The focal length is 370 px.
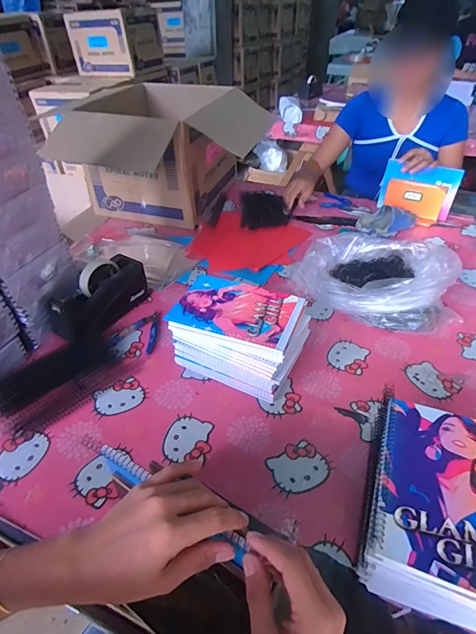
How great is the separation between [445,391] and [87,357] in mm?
647

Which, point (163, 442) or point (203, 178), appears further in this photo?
point (203, 178)

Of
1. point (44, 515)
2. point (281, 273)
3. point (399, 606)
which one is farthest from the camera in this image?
point (281, 273)

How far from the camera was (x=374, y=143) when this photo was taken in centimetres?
128.1

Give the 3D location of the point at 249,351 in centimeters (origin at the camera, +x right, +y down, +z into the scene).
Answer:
(1.8, 5.6, 59.0)

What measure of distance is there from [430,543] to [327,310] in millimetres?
511

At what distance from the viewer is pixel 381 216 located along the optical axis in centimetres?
109.5

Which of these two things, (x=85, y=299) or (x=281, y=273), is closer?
(x=85, y=299)

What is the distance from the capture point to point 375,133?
1.27 meters

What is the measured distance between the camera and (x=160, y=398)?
25.25 inches

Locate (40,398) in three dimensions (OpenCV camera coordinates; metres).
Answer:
(-0.341, 0.141, 0.640)

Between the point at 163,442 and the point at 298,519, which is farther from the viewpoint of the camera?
the point at 163,442

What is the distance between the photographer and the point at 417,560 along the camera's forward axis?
35.0cm

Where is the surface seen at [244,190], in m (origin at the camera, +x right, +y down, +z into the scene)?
(0.021, -0.436, 1.278)

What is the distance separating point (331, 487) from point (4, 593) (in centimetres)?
38.9

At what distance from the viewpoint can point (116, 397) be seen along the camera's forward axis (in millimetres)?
644

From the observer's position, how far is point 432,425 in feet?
1.51

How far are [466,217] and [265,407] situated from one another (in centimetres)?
97.5

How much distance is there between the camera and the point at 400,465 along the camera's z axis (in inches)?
16.68

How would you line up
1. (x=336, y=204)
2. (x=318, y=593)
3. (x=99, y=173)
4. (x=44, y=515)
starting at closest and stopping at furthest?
(x=318, y=593), (x=44, y=515), (x=99, y=173), (x=336, y=204)

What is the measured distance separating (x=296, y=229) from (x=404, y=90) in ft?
2.11

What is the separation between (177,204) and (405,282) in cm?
67.0

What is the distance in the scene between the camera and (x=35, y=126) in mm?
2351
